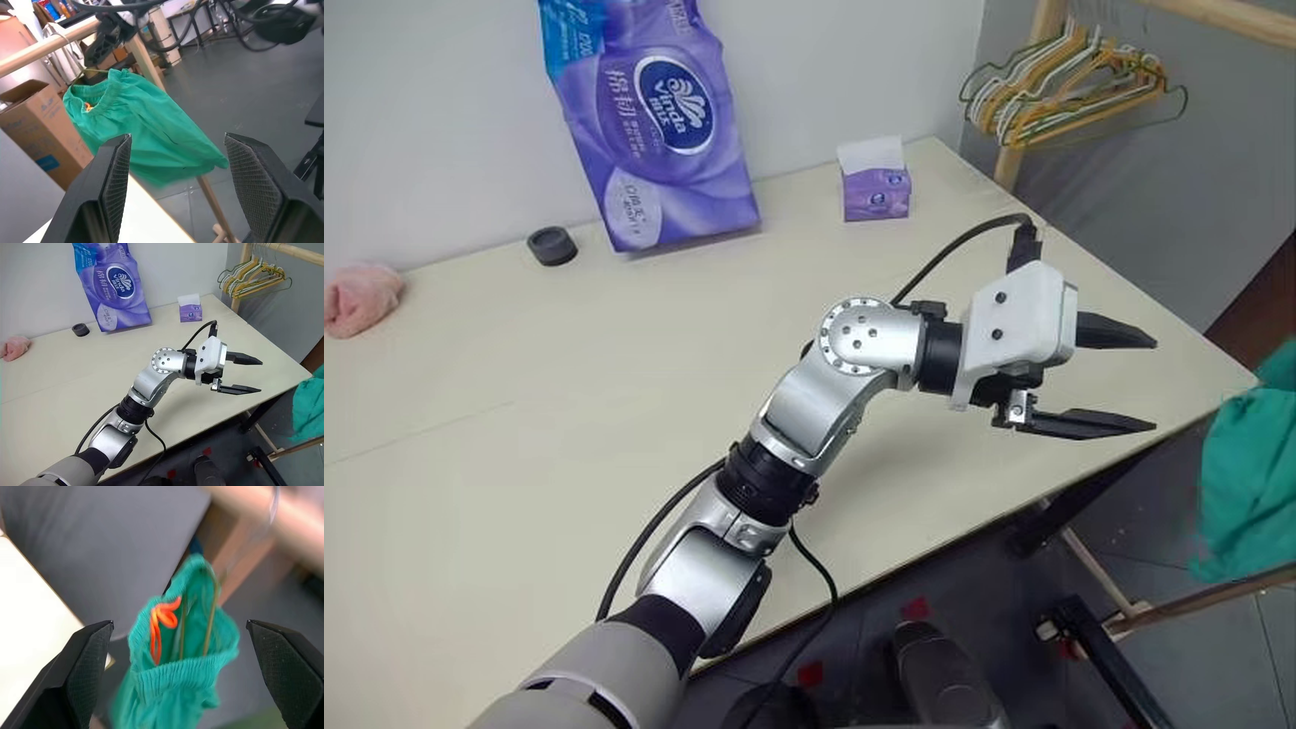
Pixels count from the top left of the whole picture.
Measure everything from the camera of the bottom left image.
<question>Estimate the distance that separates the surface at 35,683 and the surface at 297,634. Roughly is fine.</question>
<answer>97 mm</answer>
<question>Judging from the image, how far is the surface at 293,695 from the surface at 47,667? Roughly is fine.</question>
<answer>91 mm</answer>
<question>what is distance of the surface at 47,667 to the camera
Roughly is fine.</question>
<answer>67 mm</answer>
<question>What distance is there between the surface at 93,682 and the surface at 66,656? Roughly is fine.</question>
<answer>17 mm</answer>
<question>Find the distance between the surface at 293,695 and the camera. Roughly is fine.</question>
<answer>76 mm</answer>
